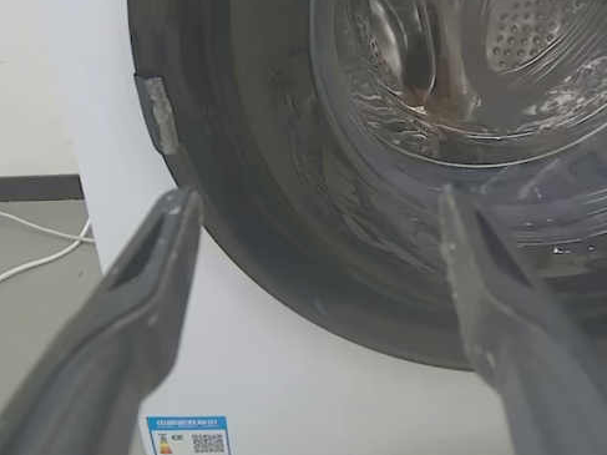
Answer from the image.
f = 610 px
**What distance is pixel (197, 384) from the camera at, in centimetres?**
I'd say 53.0 centimetres.

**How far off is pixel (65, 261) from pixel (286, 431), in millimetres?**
Close to 591 millimetres.

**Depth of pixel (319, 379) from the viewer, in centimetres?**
Maybe 52.9 centimetres.

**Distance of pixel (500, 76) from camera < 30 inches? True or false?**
True

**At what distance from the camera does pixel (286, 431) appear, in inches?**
Approximately 22.4 inches.

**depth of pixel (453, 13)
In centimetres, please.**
That's 39.7 centimetres.

